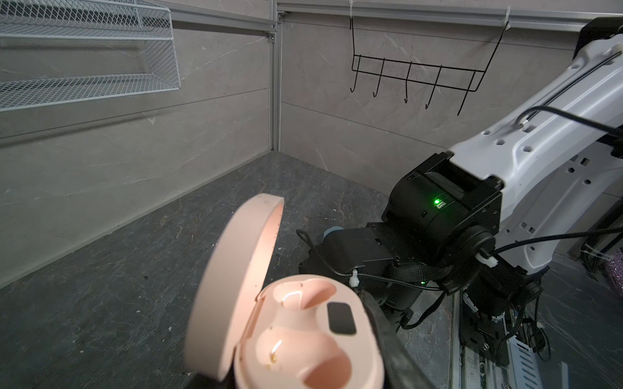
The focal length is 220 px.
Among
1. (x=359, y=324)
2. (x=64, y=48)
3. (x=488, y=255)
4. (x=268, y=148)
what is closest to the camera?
(x=359, y=324)

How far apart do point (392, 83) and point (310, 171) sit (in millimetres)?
381

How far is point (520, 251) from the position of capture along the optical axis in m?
0.330

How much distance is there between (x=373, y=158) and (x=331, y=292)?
0.736 m

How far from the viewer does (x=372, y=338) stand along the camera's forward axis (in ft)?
0.216

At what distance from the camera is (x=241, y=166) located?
31.28 inches

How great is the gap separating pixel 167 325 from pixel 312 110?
0.713m

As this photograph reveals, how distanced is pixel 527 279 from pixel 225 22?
32.74 inches

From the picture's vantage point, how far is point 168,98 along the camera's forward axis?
1.801ft

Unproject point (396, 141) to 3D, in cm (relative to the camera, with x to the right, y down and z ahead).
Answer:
(28.0, -13.0, 71.3)

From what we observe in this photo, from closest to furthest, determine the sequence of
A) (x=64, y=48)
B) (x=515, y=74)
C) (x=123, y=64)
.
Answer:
(x=64, y=48) → (x=123, y=64) → (x=515, y=74)

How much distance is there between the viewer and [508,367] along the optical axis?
0.360 m

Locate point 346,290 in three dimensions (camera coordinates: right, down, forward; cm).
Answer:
(1.3, 3.9, 8.4)

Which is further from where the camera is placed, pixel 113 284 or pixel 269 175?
pixel 269 175

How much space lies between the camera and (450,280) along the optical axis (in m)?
0.175

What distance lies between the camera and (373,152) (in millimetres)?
769

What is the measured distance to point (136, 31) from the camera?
0.413m

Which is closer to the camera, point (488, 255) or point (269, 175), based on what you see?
point (488, 255)

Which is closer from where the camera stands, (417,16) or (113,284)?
(113,284)

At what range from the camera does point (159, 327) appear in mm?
358

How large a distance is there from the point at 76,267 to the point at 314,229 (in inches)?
19.42

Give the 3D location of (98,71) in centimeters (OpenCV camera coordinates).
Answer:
(-41.7, -20.5, 42.4)

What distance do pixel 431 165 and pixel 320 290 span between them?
0.168 metres
